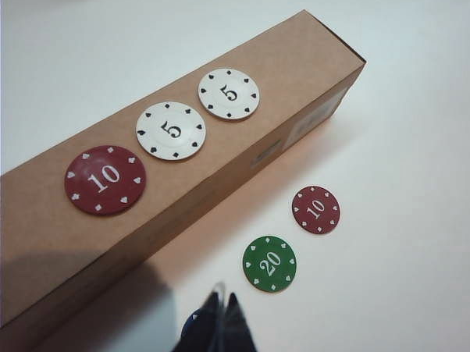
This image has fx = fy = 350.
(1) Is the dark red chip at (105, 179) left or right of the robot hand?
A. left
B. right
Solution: A.
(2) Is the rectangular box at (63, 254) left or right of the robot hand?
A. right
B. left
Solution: B.
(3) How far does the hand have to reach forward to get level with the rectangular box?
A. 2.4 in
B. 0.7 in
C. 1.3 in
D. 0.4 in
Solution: A.
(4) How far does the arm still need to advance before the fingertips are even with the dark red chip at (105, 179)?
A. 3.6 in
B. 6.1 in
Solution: A.
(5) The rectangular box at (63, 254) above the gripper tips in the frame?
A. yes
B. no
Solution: A.
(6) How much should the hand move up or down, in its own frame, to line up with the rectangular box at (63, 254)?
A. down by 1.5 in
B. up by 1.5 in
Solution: A.
